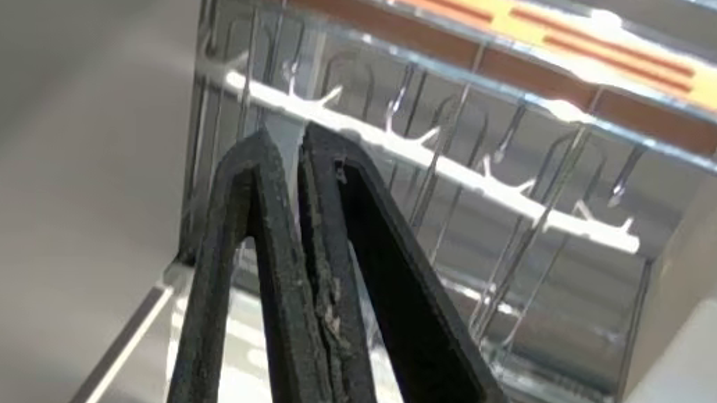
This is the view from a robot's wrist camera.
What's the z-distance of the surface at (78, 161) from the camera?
35.6 cm.
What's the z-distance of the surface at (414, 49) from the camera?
57.3 cm.
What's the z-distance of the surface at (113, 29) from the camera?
34.4 cm.
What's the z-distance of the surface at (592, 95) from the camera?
55.3 cm.
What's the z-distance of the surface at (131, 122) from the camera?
39.7 cm.
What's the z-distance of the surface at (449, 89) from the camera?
58.1 cm.
